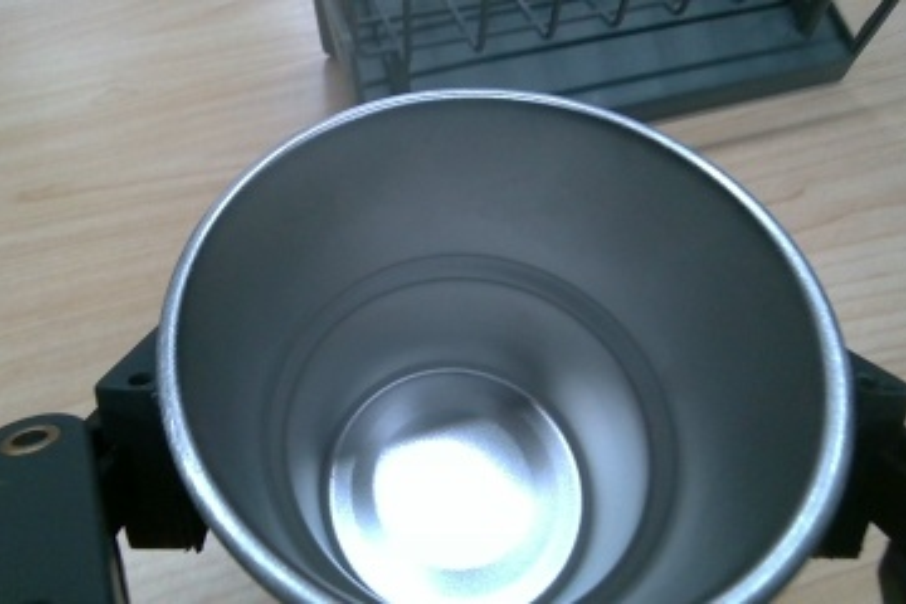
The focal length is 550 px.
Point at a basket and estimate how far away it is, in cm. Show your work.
Location: (582, 51)
Opposite edges: (341, 60), (854, 60)
Span in the image = 854 - 341 = 513 px
Actual span ≈ 23.1 cm
Depth = focal length * actual span / span in the image = 550 * 23.1 / 513 = 24.8 cm
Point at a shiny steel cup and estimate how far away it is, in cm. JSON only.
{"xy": [507, 378], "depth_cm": 12.3}
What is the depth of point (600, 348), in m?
0.10
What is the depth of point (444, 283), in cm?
9.8
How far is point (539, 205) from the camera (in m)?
0.08
